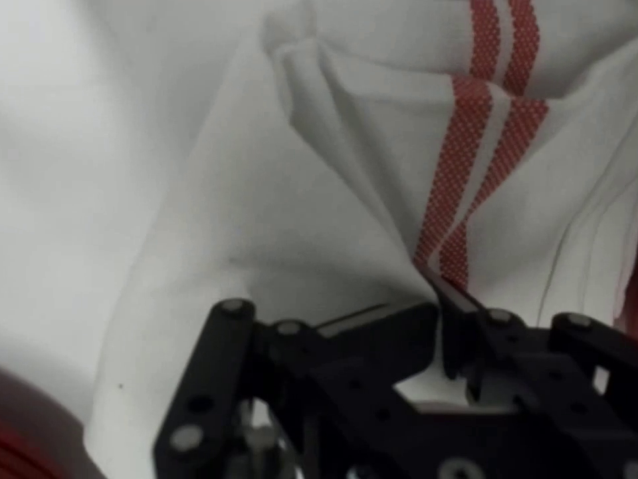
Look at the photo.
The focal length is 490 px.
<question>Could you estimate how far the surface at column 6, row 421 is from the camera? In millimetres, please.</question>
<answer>about 187 millimetres</answer>
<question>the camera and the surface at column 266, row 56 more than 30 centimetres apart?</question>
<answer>no</answer>
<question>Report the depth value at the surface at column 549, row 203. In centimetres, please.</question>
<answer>about 16.2 centimetres</answer>
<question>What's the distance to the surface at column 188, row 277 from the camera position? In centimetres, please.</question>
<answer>about 15.2 centimetres</answer>
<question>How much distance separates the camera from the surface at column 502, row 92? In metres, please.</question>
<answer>about 0.146 metres</answer>
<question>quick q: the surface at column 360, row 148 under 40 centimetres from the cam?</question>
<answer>yes</answer>
